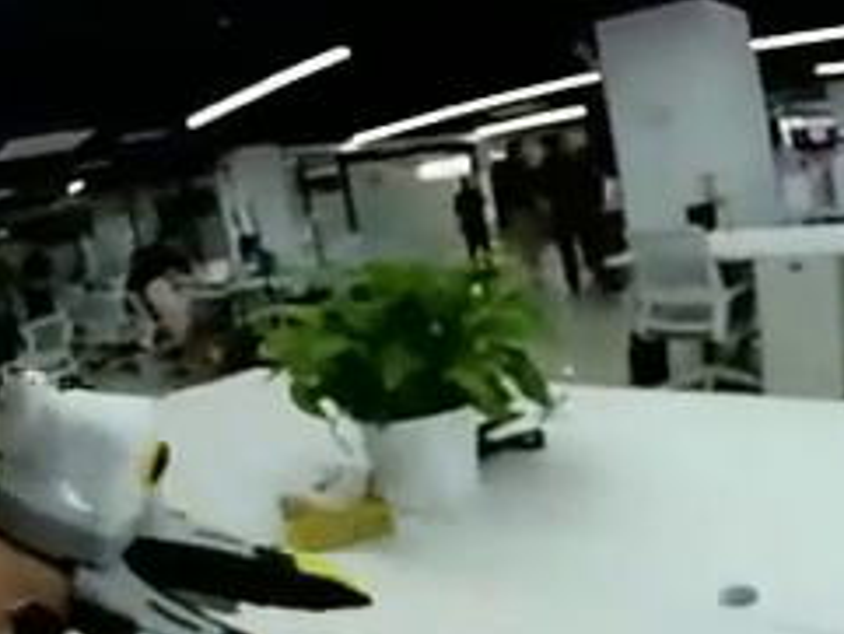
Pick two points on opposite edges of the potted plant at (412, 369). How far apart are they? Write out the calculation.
Real size ≈ 24.4 cm
Edges: (357, 421), (504, 285)
Apparent size = √((504 − 357)² + (421 − 285)²) = 200 px
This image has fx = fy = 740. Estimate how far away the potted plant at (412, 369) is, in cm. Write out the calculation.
Depth = focal length × real size / apparent size = 740 × 24.4 / 200 = 90.3 cm
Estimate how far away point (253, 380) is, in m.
2.044
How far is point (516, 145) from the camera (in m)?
5.421
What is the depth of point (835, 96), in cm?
508.4
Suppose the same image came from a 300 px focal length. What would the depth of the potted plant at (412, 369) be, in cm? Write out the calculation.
Depth = focal length × real size / apparent size = 300 × 24.4 / 200 = 36.6 cm
